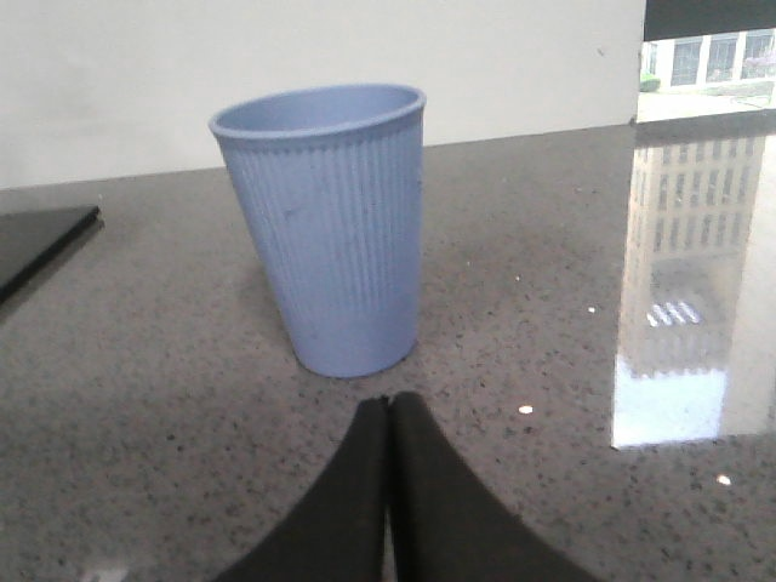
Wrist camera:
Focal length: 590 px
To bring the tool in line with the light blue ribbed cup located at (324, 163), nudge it left.
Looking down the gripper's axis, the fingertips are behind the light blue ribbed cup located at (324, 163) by 9.9 cm.
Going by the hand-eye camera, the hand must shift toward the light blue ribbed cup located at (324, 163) up.
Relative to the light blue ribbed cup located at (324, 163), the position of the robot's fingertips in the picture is lower.
